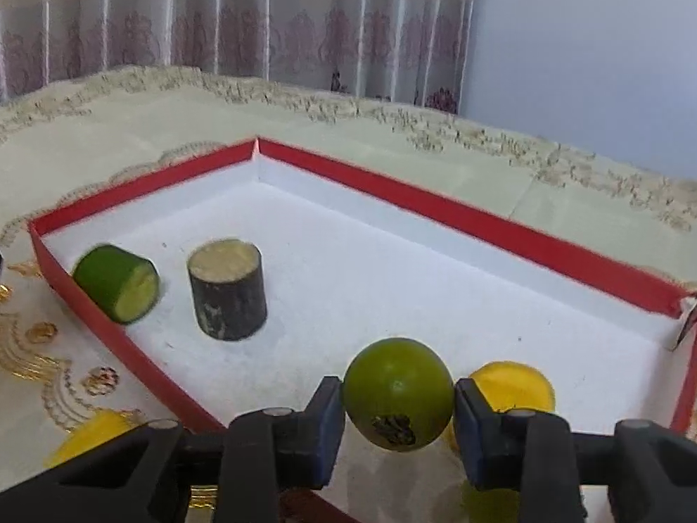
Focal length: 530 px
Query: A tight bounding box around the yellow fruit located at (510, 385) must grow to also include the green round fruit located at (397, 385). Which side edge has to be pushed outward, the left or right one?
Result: Left
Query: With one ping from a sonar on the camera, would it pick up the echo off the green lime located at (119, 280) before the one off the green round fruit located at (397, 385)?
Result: No
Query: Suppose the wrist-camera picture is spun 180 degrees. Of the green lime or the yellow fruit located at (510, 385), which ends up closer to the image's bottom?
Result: The green lime
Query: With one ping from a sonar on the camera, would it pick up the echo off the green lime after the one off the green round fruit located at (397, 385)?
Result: Yes
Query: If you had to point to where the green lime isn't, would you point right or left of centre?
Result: Right
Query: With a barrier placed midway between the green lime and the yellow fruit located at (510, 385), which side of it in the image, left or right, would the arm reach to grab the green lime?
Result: Left
